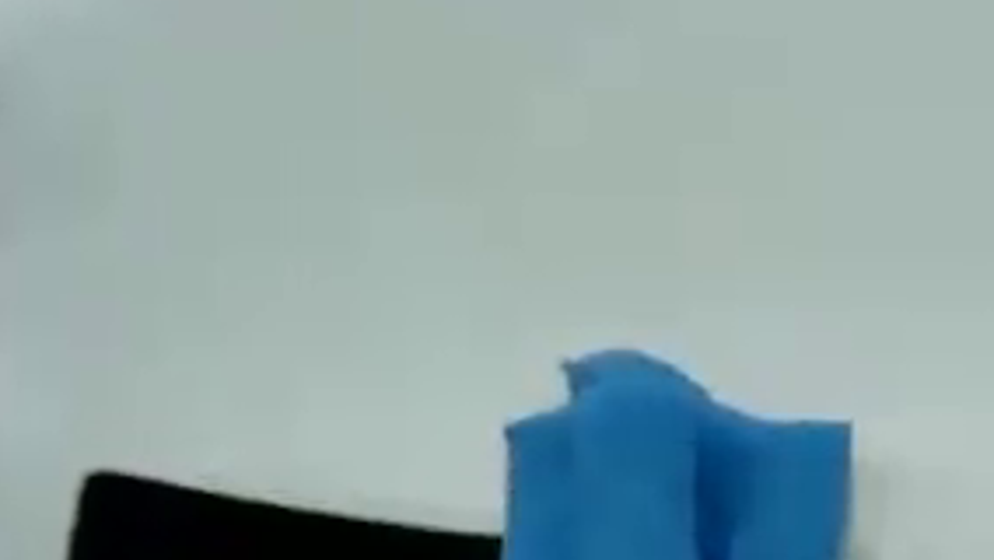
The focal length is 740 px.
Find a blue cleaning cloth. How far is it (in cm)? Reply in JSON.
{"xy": [677, 519], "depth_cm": 11.0}
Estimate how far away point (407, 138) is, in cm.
20.5
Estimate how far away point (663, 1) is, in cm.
19.5
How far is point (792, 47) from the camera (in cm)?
17.7
